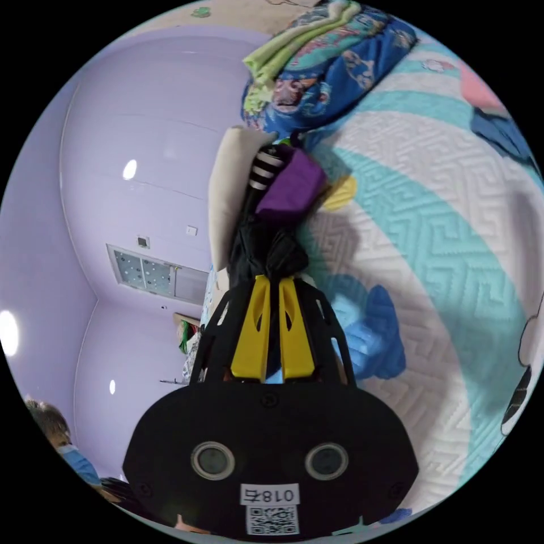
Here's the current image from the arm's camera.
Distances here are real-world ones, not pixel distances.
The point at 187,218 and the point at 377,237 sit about 59 in from each other.
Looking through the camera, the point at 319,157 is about 10 in away.
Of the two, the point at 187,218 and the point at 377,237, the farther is the point at 187,218.
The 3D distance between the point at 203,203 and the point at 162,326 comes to 99 in.
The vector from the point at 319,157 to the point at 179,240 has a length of 61 in.
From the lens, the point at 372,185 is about 5 in away.
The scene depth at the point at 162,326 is 98 in.
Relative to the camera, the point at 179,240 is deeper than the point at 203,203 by 10 in.
